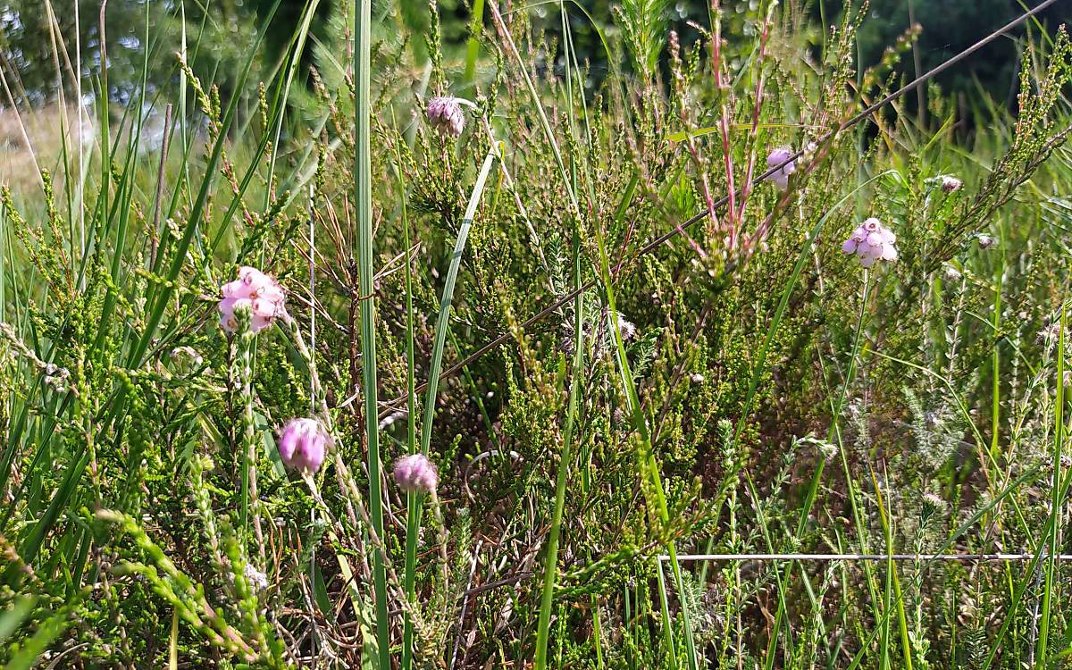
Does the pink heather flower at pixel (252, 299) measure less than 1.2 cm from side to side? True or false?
false
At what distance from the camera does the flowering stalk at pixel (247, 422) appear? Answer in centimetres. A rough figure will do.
around 32 cm
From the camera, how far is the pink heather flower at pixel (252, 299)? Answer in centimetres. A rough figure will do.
around 38 cm
